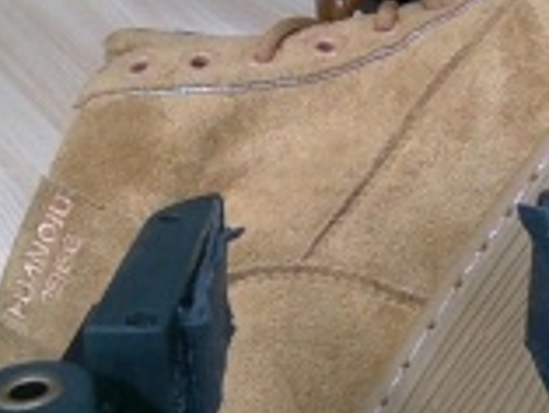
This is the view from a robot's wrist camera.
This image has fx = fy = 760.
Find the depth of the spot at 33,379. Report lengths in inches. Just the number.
2.8
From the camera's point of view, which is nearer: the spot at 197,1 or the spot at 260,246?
spot at 260,246
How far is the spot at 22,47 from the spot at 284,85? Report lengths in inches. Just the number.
8.5
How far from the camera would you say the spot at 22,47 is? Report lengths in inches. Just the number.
14.4
